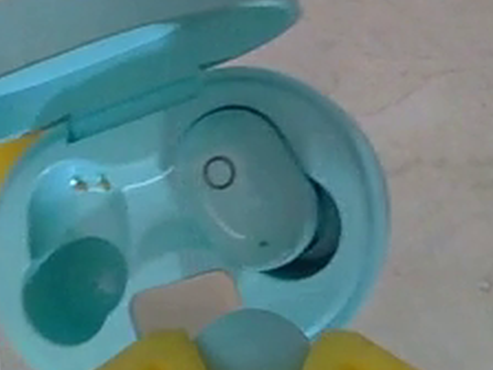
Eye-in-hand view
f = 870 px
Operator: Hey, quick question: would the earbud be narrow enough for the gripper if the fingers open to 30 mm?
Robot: Yes.
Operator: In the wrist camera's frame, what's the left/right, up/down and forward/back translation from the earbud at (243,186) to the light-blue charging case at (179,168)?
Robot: Left 8 mm, up 1 mm and forward 6 mm.
